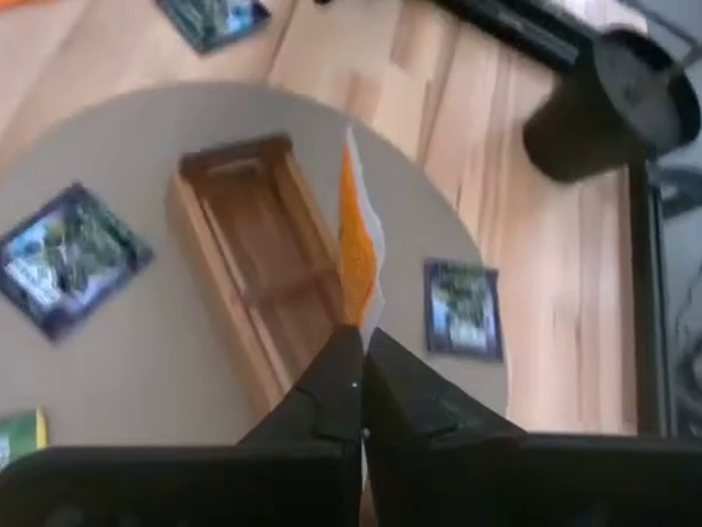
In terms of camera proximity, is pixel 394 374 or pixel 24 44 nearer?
pixel 394 374

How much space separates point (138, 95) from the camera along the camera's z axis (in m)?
0.32

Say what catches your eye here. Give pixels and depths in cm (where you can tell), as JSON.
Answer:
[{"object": "navy packet", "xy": [62, 261], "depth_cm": 26.1}, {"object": "long wooden tray", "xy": [266, 271], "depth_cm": 31.1}, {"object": "orange tea packet", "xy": [357, 242]}]

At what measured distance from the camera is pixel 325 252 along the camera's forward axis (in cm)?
29.4

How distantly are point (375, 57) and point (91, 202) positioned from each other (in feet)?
0.90

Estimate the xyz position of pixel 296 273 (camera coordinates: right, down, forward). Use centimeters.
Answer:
(-3.7, 0.6, 31.5)

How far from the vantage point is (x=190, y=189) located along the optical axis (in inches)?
10.29

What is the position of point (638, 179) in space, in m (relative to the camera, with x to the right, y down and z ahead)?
(0.295, -0.087, 0.512)

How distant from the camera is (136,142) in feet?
1.01

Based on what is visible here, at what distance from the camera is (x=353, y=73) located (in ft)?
1.34

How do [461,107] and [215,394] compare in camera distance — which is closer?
[215,394]

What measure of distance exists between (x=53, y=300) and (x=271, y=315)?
12.7cm

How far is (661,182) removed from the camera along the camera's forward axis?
508mm

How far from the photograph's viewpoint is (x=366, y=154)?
387mm

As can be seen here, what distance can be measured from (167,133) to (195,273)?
0.334ft

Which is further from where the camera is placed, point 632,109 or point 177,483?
point 632,109

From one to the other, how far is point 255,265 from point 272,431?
25.4 cm

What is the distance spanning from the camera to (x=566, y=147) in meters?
0.43
